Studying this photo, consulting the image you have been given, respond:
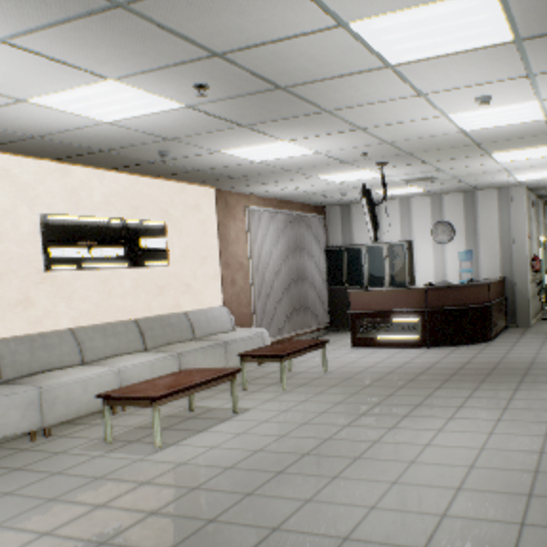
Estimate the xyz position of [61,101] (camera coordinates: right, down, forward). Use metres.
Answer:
(-1.83, -1.49, 5.65)

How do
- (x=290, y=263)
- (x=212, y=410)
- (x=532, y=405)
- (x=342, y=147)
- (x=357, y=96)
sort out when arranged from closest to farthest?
(x=357, y=96) → (x=532, y=405) → (x=212, y=410) → (x=342, y=147) → (x=290, y=263)

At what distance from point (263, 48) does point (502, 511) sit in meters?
3.62

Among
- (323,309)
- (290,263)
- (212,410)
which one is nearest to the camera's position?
(212,410)

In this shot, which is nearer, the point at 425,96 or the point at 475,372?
the point at 425,96

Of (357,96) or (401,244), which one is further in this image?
(401,244)

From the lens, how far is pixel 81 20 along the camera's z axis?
12.9 feet

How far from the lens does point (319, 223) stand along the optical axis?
606 inches

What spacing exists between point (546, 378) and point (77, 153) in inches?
266

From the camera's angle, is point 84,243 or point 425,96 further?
point 84,243

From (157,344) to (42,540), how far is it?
213 inches

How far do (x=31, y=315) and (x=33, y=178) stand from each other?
1.74 metres

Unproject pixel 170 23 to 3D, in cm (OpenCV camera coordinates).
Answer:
(-63, -157, 403)

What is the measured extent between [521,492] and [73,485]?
3607 mm

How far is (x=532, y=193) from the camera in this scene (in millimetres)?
15736

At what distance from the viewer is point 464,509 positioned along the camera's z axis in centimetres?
394

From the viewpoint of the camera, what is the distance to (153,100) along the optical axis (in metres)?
5.70

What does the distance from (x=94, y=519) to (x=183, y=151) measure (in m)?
4.94

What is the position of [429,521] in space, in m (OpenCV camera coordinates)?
(1.03, 1.62, 3.82)

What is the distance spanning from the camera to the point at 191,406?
7.68 metres

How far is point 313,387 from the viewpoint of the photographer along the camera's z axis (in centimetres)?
856

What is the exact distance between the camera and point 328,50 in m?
4.59

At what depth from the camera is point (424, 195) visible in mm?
14673
